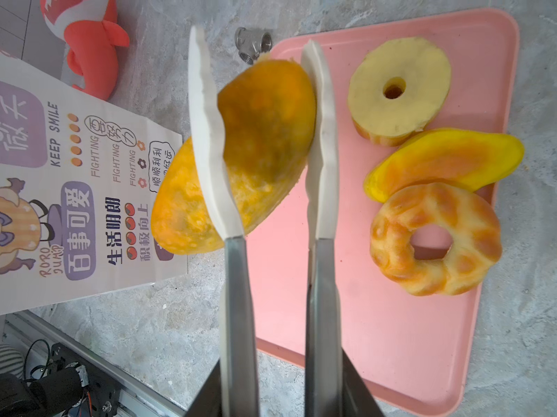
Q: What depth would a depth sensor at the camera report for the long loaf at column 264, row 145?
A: By my estimate, the long loaf at column 264, row 145 is 0.102 m from the camera.
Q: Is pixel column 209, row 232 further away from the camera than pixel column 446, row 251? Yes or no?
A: No.
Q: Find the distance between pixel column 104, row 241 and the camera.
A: Pixel column 104, row 241 lies at roughly 0.262 m from the camera.
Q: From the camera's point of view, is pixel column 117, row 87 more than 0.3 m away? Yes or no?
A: Yes.
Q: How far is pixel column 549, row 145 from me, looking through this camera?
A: From the viewpoint of this photo, pixel column 549, row 145 is 0.215 m away.
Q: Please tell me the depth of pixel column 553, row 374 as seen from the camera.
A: The camera sees pixel column 553, row 374 at a depth of 0.194 m.
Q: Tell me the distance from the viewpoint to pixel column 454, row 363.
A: Relative to the camera, pixel column 454, row 363 sits at a depth of 0.218 m.
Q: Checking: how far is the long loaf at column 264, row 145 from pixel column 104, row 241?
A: Measured in 3D, the distance from the long loaf at column 264, row 145 to pixel column 104, row 241 is 0.252 m.
